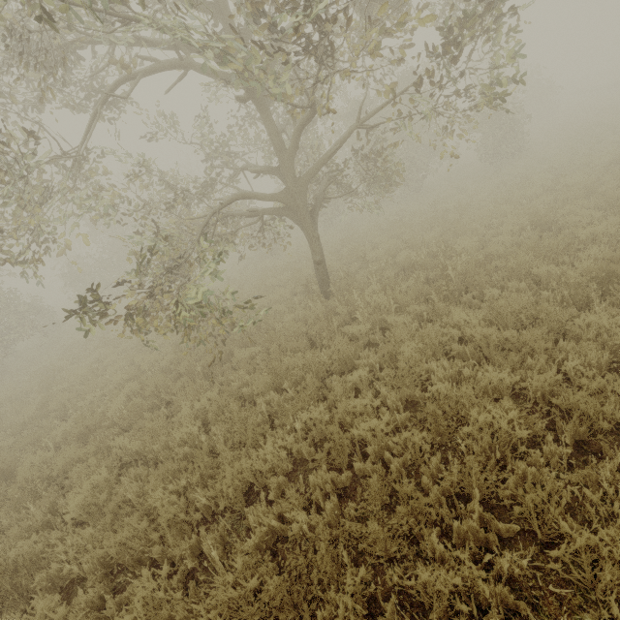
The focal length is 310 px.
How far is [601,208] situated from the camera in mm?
8289

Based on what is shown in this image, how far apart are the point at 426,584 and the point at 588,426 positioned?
2740 mm

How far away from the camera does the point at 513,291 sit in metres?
5.71

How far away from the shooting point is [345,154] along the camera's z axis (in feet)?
76.7

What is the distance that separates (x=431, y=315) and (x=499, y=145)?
14965 millimetres

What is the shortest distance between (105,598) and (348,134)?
9.29 meters

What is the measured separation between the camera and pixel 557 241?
21.8 feet

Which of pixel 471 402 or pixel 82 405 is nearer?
pixel 471 402

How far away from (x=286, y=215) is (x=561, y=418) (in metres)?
7.32

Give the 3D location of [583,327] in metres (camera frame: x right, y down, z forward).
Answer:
(4.13, 0.27, 4.68)

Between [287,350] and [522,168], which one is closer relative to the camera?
[287,350]

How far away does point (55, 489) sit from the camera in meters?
5.98

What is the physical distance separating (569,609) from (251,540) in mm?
3027

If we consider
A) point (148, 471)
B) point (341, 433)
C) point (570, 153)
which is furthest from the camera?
point (570, 153)

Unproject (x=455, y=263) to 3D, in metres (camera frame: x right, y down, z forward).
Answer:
(3.42, -1.10, 7.28)

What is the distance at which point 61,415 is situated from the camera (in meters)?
8.89

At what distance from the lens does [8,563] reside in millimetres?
4398

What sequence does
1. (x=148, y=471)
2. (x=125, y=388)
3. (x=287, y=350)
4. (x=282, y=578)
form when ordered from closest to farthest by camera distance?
(x=282, y=578) < (x=148, y=471) < (x=287, y=350) < (x=125, y=388)

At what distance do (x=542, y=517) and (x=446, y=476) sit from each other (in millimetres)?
916

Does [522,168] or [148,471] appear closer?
[148,471]

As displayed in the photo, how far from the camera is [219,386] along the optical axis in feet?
23.4

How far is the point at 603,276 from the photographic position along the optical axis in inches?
210

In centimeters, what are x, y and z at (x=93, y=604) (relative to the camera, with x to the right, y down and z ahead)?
(-263, 358, 376)
